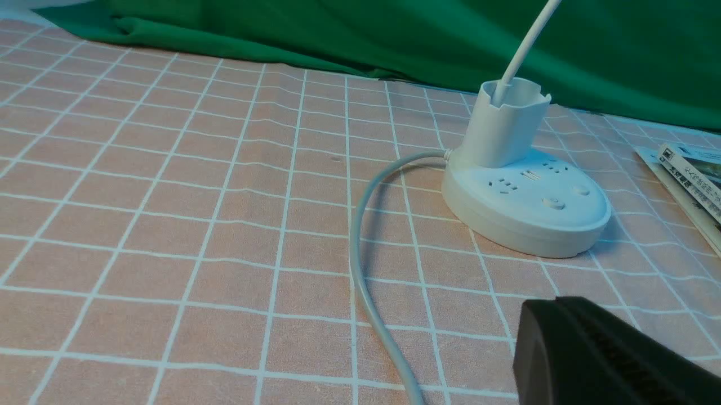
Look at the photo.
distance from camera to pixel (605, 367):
3.5 inches
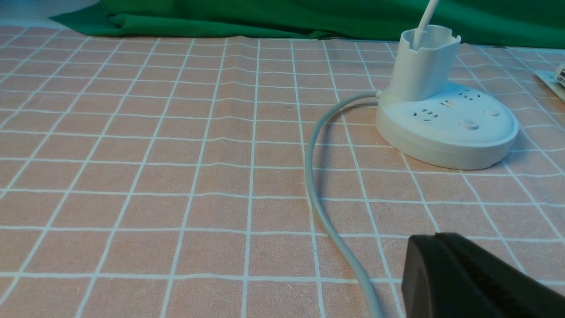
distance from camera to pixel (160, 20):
24.5 inches
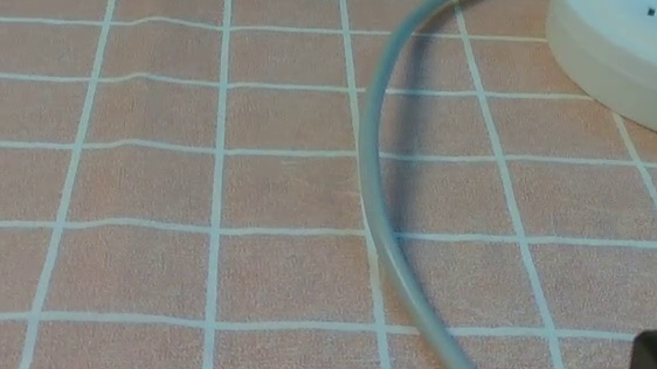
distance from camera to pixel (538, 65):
16.7 inches
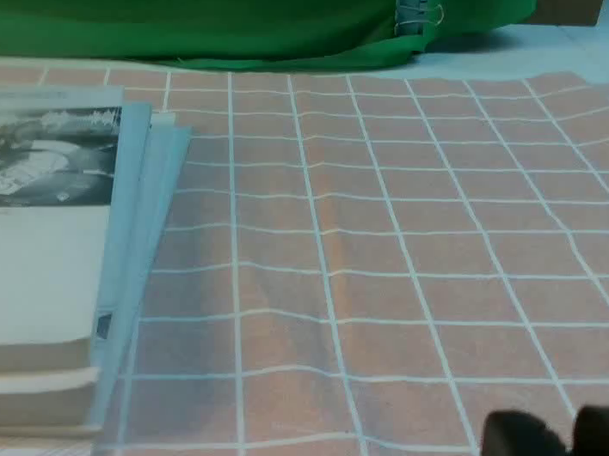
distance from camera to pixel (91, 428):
11.3 inches
